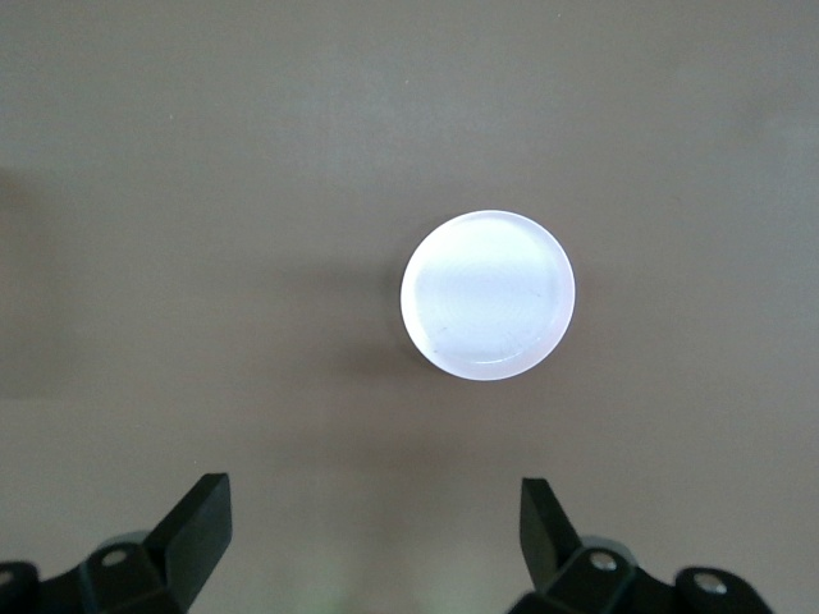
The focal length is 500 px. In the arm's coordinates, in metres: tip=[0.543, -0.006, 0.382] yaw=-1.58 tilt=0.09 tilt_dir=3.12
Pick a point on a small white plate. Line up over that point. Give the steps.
Small white plate: pixel (488, 288)
Spot straight below the gripper: (399, 292)
Error right in the picture ≈ 0.096 m
Error up in the picture ≈ 0.001 m
Picture right, in the arm's axes = (cos(yaw), sin(yaw)) = (cos(-1.58), sin(-1.58)) = (-0.009, -1.000)
Picture up, in the arm's axes = (-sin(yaw), cos(yaw)) = (1.000, -0.009)
Move = error right × picture right + error up × picture up = 0.096 × (-0.009, -1.000) + 0.001 × (1.000, -0.009) = (0.000, -0.096) m
New position = tip + move = (0.543, -0.006) + (0.000, -0.096) = (0.543, -0.102) m
Distance to move = √(0.000² + (-0.096)²) = 0.096 m
Lined up before moving (within 0.02 m)? 0.096 ≥ 0.02, so no
